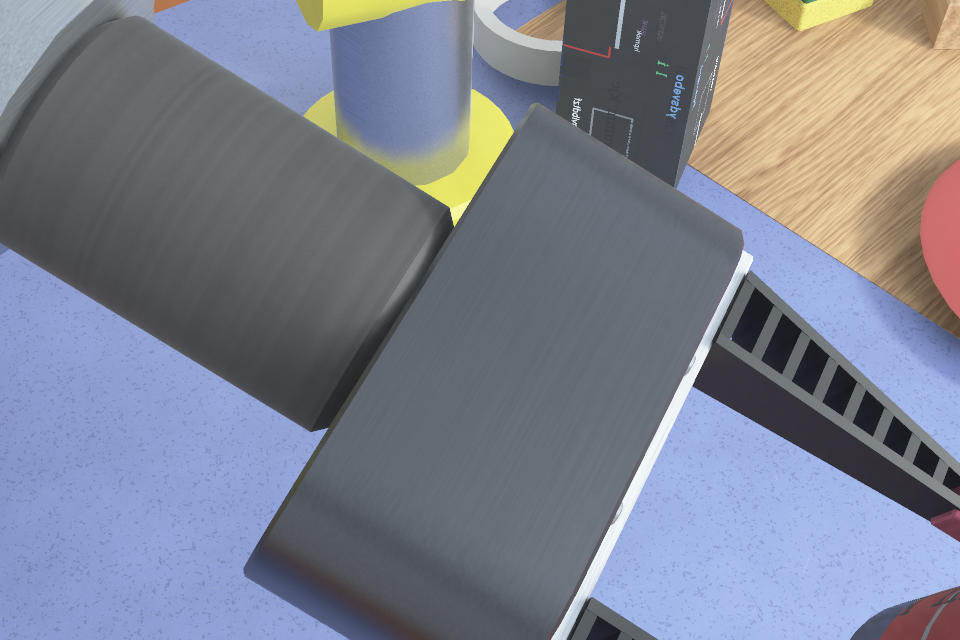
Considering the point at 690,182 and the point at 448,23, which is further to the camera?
the point at 690,182

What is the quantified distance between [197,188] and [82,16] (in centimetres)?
3.7

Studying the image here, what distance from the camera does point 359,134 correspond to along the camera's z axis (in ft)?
1.994

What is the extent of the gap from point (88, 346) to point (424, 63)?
200 millimetres

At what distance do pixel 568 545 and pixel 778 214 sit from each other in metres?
0.469

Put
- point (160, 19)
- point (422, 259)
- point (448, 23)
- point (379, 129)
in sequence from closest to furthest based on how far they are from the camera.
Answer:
point (422, 259) < point (448, 23) < point (379, 129) < point (160, 19)

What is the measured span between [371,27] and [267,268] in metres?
0.340

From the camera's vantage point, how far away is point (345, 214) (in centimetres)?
24.0

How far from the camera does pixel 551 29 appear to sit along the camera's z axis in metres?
0.758

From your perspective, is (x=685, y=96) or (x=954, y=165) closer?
(x=685, y=96)

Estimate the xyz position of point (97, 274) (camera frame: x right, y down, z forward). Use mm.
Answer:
(-70, -8, 243)

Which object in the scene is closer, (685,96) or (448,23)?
(448,23)

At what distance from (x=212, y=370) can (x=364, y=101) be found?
351 mm

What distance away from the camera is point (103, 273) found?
0.796 feet

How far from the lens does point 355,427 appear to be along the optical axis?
0.226 metres

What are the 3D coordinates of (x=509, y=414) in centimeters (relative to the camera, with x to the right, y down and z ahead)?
(0.5, 1.7, 23.4)

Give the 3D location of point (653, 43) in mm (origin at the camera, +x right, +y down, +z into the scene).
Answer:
(80, -127, 606)

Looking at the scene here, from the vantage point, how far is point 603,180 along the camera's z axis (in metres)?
0.257

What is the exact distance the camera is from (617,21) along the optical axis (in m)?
0.605

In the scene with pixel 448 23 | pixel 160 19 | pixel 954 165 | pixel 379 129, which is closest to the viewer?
pixel 448 23

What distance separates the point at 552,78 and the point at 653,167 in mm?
95

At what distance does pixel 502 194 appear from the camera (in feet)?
0.819

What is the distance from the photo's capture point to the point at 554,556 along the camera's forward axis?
0.227 metres
